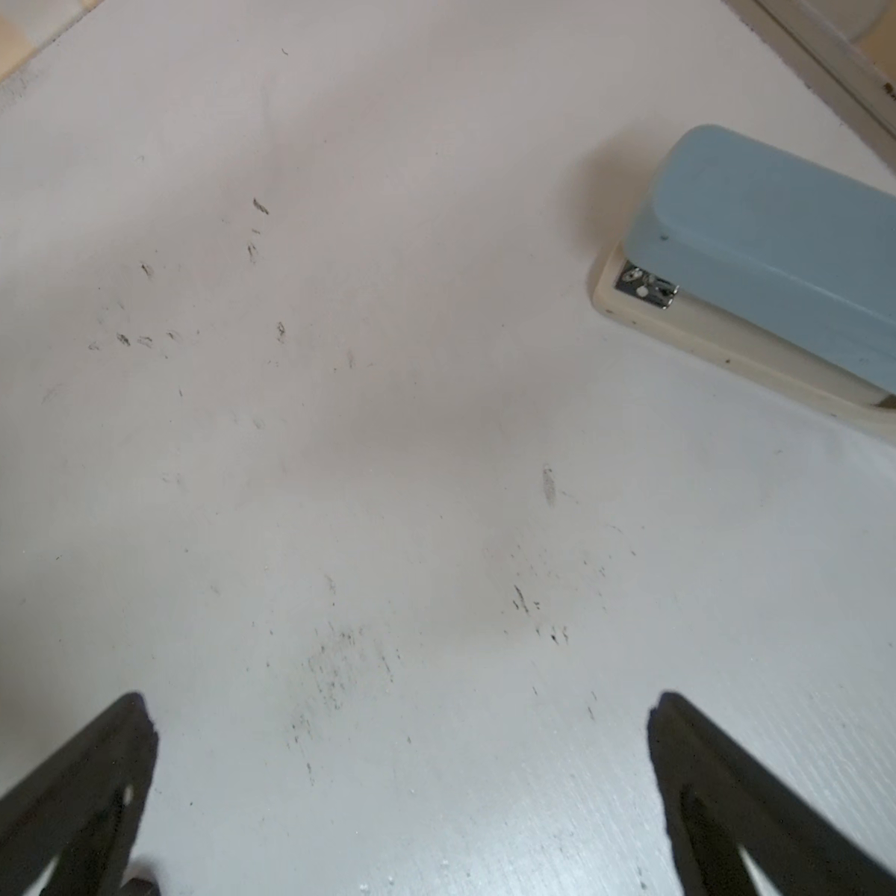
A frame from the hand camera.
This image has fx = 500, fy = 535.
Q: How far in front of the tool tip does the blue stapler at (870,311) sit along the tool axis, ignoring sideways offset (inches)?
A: About 2.9 in.
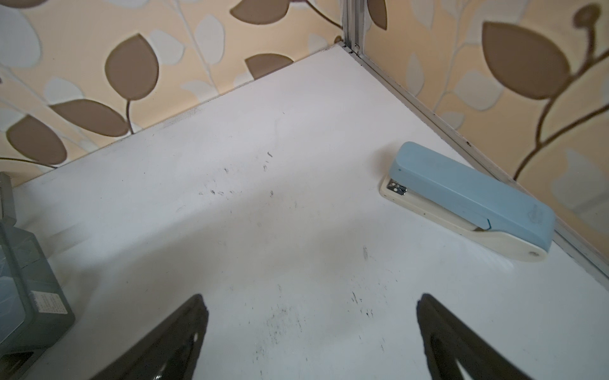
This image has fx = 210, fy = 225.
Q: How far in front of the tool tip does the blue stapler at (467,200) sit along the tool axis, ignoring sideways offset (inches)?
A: About 4.2 in.
